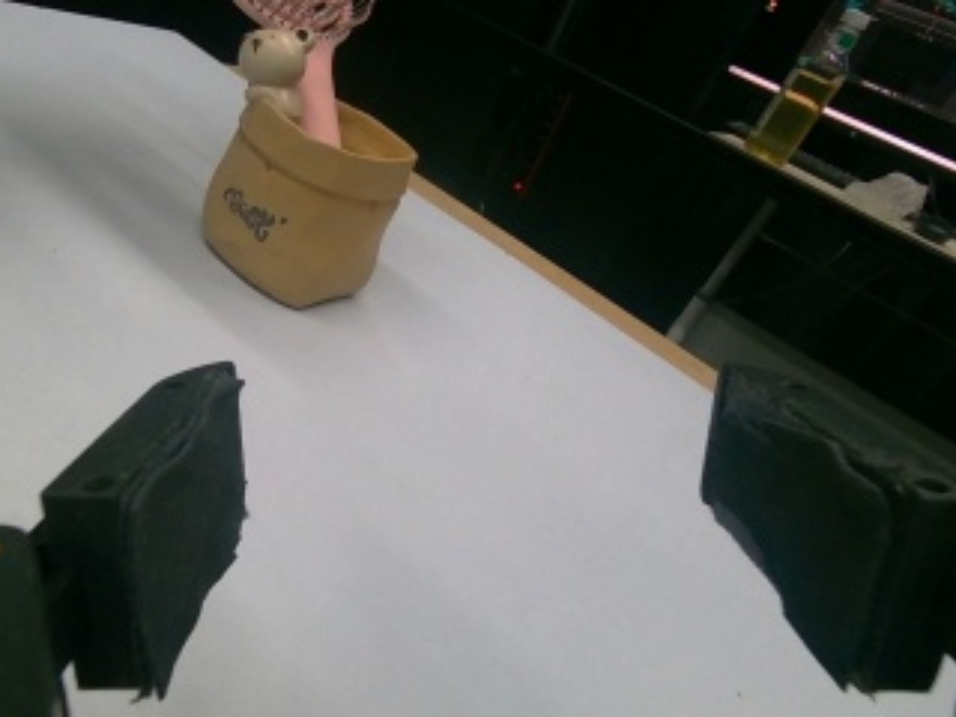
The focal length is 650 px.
Imagine arms parked at each side of the frame. Which arm, left or right, would need to stretch less to reach the bottle seen at (811, 85)?

right

In which direction, left or right, would the bottle seen at (811, 85) travel across the frame if it were taken away from the middle?

right

